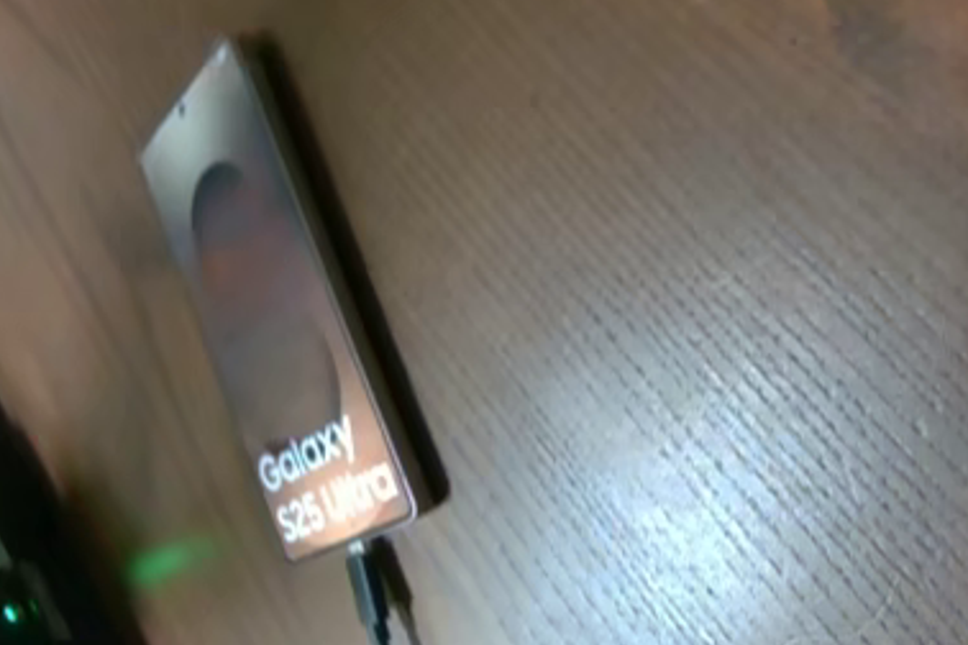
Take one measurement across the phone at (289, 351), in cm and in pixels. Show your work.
True size ~ 15.6 cm
Endpoints: (189, 88), (361, 537)
Size in pixels = sqrt((361 - 189)**2 + (537 - 88)**2) = 481 px
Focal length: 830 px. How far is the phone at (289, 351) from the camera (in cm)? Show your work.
Depth = focal length * true size / size in pixels = 830 * 15.6 / 481 = 26.9 cm
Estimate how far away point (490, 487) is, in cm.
23.3
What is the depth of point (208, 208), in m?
0.28
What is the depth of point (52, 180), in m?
0.35
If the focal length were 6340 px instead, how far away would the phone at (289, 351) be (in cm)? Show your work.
Depth = focal length * true size / size in pixels = 6340 * 15.6 / 481 = 205.6 cm
